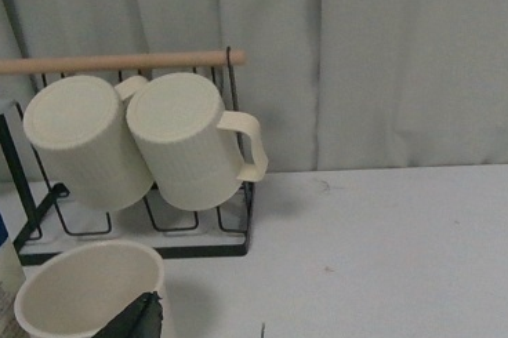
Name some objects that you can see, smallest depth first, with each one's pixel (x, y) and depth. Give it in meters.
1. white mug: [80, 134], 0.414 m
2. white mug: [181, 126], 0.417 m

